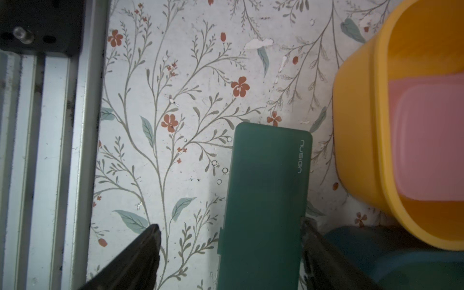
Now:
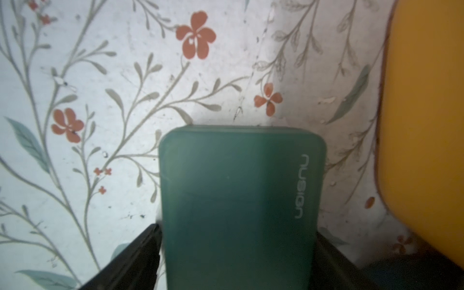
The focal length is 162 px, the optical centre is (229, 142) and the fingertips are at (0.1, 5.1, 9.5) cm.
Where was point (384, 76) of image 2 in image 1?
[334, 112]
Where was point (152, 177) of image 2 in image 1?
[208, 156]
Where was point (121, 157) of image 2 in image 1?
[193, 143]
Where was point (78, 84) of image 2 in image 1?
[180, 103]
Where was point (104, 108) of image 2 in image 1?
[190, 116]
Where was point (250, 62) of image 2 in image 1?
[265, 100]
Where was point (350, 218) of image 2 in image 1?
[324, 195]
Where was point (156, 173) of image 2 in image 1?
[211, 153]
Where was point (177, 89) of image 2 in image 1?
[228, 110]
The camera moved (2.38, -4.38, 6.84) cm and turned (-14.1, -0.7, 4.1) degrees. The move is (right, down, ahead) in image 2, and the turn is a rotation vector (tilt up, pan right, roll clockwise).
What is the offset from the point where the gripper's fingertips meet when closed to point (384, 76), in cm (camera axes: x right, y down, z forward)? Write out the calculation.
In image 1: (334, 112)
Lens distortion: small
With the camera's turn undone = (334, 112) rotated by (14.1, 0.7, -4.1) degrees = (342, 59)
Parallax in x = 342 - 384 = -42 px
Pixels from centre = 342 - 229 = 113 px
Depth = (focal length · move right - pixels from centre · move ahead) / parallax = (162 · 2.38 - 113 · 6.84) / (-42) = (385.56 - 772.92) / (-42) = -387.36 / (-42) = 9.2 cm
Right of the camera ≈ 8.8 cm
Down from the camera ≈ -3.5 cm
From the fingertips = (right, down, depth) - fingertips = (8.8, -3.5, 9.2) - (0.1, 5.1, 9.5) = (8.7, -8.6, -0.3) cm
Between the fingers? no
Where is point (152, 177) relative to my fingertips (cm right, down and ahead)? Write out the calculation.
In image 1: (208, 156)
Lens distortion: small
With the camera's turn undone = (208, 156) rotated by (14.1, 0.7, -4.1) degrees = (209, 117)
Parallax in y = 117 - 177 = -60 px
Pixels from centre = 117 - 142 = -25 px
Depth = (focal length · move down - pixels from centre · move ahead) / parallax = (162 · (-4.38) - (-25) · 6.84) / (-60) = (-709.56 - (-171)) / (-60) = -538.56 / (-60) = 9.0 cm
Right of the camera = (x - centre x) · depth / focal length = (152 - 229) · 9.0 / 162 = -4.3 cm
Down from the camera = (y - centre y) · depth / focal length = (177 - 142) · 9.0 / 162 = 1.9 cm
From the fingertips = (right, down, depth) - fingertips = (-4.3, 1.9, 9.0) - (0.1, 5.1, 9.5) = (-4.4, -3.2, -0.5) cm
Between the fingers? no
